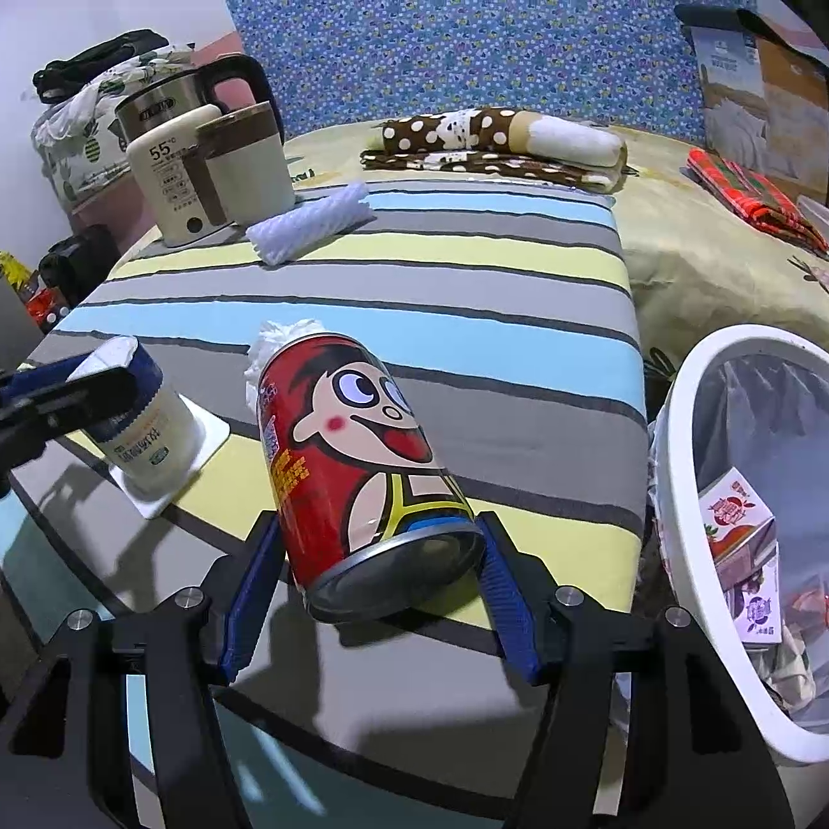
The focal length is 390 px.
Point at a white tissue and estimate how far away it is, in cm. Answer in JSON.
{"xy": [279, 237], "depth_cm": 27.4}
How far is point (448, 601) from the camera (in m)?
0.112
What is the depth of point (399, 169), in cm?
64.9
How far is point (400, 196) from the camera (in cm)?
34.5
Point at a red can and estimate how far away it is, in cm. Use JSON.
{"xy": [378, 528], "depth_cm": 8.5}
